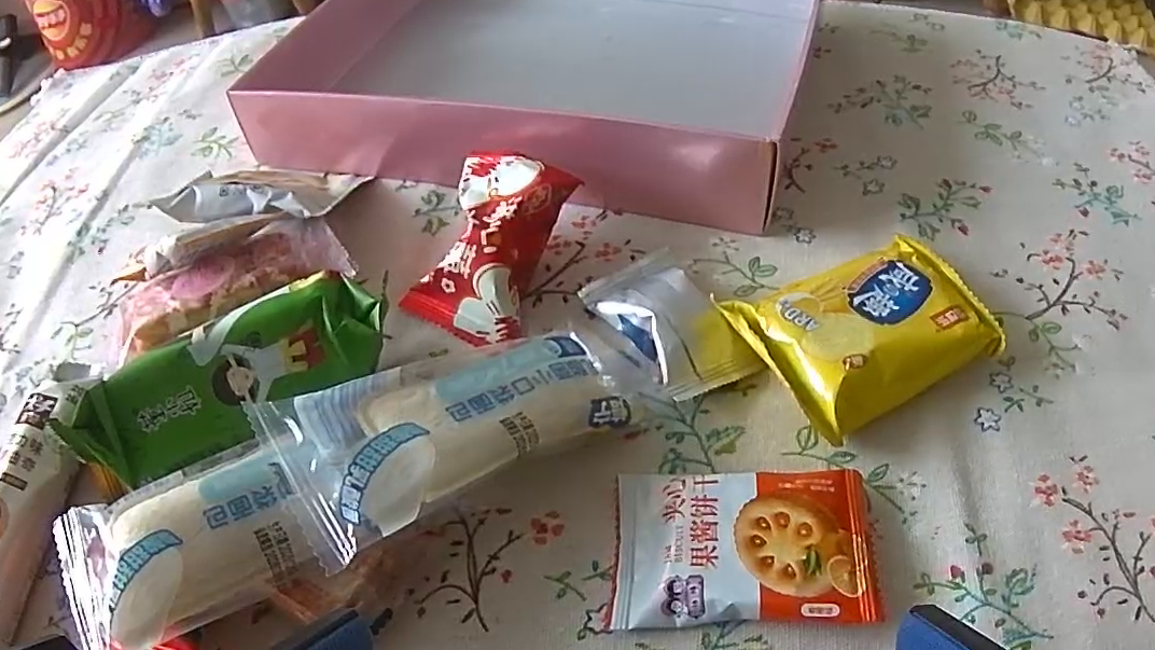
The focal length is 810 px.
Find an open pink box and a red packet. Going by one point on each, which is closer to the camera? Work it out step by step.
Open pink box: at (564, 64), depth ~ 38.4 cm
Red packet: at (490, 249), depth ~ 26.5 cm
Comparison: 26.5 < 38.4
Answer: red packet
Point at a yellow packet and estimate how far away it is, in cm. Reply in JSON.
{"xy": [873, 325], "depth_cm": 24.6}
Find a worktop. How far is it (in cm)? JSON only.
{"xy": [1121, 346], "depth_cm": 26.2}
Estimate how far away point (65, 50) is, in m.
1.127
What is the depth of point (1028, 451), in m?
0.239
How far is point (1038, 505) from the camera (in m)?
0.228
